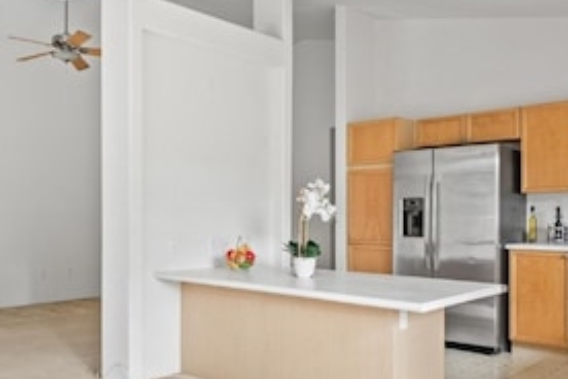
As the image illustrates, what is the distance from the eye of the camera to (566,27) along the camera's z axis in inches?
226

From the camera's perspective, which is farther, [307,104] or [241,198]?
[307,104]

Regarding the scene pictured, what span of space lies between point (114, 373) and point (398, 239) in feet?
9.83

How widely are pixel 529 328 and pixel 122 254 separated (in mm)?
3408

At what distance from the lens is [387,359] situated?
330cm

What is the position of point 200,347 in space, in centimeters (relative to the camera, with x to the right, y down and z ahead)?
(-60, 111, 423)

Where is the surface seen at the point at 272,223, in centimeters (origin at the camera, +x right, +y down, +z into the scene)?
(-12, 28, 503)

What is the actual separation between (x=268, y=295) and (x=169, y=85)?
5.19ft

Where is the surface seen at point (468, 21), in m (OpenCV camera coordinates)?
(1.72, -1.60, 6.31)

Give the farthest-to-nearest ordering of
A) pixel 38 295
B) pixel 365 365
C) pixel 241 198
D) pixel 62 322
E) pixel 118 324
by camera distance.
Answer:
pixel 38 295
pixel 62 322
pixel 241 198
pixel 118 324
pixel 365 365

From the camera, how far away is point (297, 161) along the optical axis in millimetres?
8024

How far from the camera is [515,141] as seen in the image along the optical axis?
570cm

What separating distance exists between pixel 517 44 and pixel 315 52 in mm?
2668

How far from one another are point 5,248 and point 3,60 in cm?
228

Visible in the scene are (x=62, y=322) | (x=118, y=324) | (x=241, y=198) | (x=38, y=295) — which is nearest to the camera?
(x=118, y=324)

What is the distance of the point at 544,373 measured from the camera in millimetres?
4753

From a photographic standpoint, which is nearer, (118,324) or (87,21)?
(118,324)

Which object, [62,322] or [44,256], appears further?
[44,256]

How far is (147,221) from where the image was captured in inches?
160

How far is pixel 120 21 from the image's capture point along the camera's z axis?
401 cm

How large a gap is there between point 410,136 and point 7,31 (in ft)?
15.3

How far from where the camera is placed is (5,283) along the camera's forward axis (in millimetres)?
7017

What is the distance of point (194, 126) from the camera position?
440 cm
